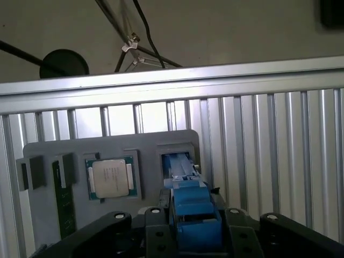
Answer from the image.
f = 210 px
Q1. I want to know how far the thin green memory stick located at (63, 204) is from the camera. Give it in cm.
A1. About 22.9 centimeters from the camera.

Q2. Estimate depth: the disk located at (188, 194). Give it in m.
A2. Approximately 0.110 meters.

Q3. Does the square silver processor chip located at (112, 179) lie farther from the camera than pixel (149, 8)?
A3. no

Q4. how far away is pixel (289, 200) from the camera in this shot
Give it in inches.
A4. Estimated at 10.1 inches.

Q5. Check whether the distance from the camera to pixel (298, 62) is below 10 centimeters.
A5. no

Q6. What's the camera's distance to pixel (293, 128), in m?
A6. 0.252 meters, roughly.

